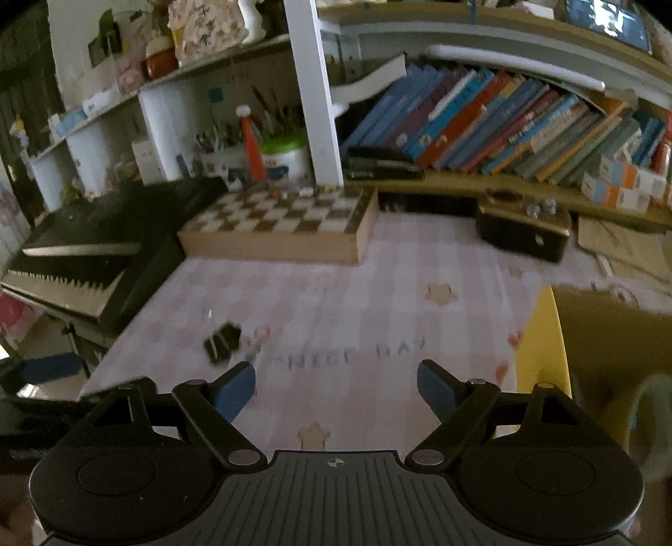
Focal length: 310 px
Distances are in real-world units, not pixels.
[INFO] point (379, 22) to point (363, 366) straight line: 0.53 m
[INFO] point (92, 206) to point (122, 227) straight line: 0.29 m
[INFO] point (575, 173) to point (538, 464) straight line: 0.58 m
[INFO] nearer to lens (point (379, 22) / point (122, 227)): Point (379, 22)
[INFO] depth of point (92, 206): 0.65 m
[INFO] point (538, 464) depth from viewpoint: 0.05 m
[INFO] depth at point (363, 366): 0.28 m
[INFO] point (312, 95) observed depth: 0.39 m
